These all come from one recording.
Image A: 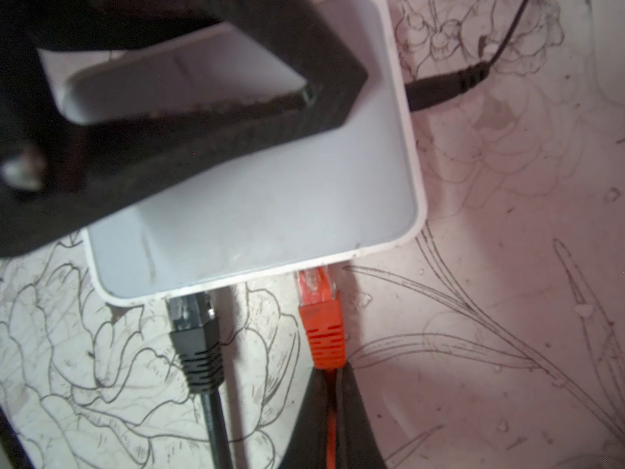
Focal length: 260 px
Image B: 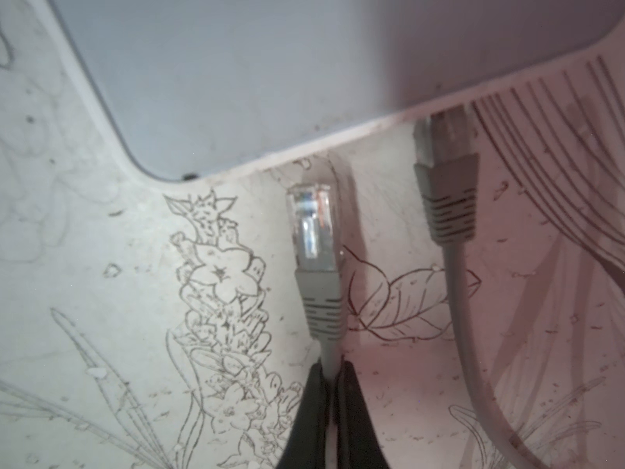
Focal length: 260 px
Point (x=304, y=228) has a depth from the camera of 72 mm.
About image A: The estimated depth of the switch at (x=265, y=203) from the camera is 79 mm.
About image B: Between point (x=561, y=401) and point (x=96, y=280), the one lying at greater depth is point (x=561, y=401).
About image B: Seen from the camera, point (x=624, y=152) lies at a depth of 77 mm.
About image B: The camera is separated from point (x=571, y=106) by 72 mm.
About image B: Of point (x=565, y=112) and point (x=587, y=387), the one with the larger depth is point (x=587, y=387).
